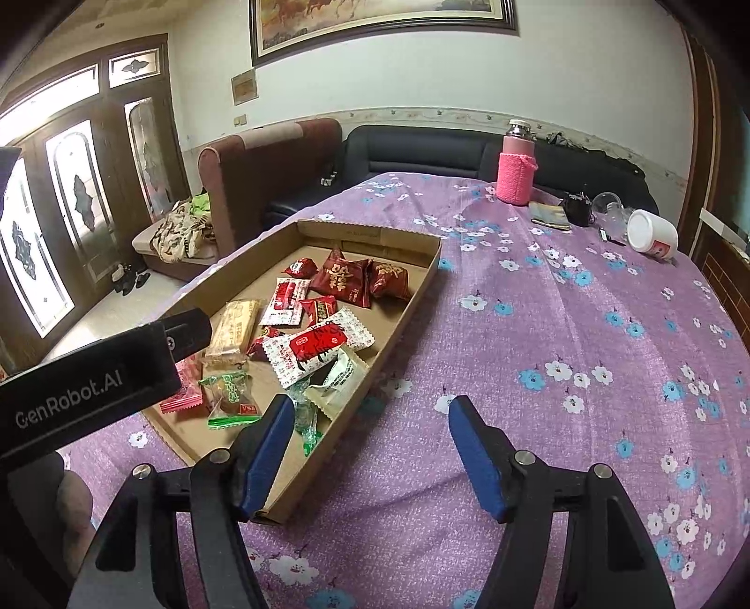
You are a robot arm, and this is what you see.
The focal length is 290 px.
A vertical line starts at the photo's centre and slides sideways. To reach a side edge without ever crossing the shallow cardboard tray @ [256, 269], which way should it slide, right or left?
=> right
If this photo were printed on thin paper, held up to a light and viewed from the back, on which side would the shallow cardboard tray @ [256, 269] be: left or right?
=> right
